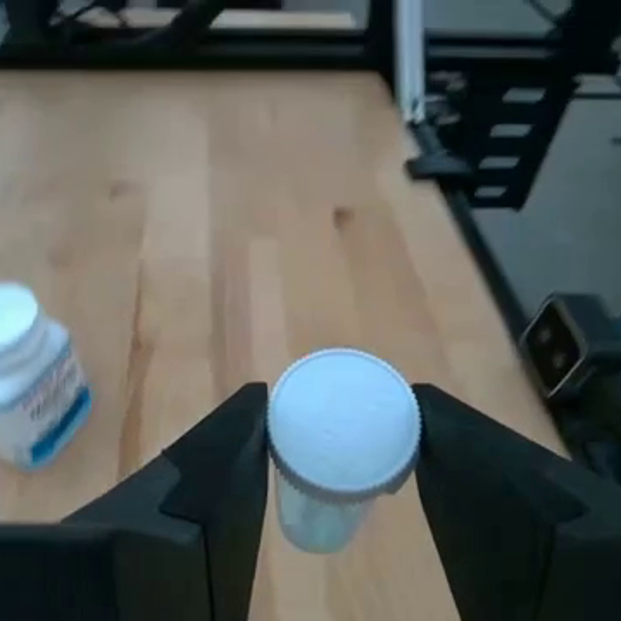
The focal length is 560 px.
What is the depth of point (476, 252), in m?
0.400
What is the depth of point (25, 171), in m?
0.445
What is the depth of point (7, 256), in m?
0.375
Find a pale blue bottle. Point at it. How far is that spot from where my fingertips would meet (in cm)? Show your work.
Where the fingertips would meet: pixel (337, 413), depth ≈ 11.0 cm
Pale blue bottle: pixel (337, 452), depth ≈ 8.8 cm
Forward = object depth − fingertip depth = 8.8 − 11.0 = -2.2 cm
Right of the fingertips ≈ -0.2 cm
Down from the fingertips ≈ 0.2 cm
Distance = √(forward² + right² + down²) = √((-2.2)² + (-0.2)² + 0.2²) = 2.2 cm
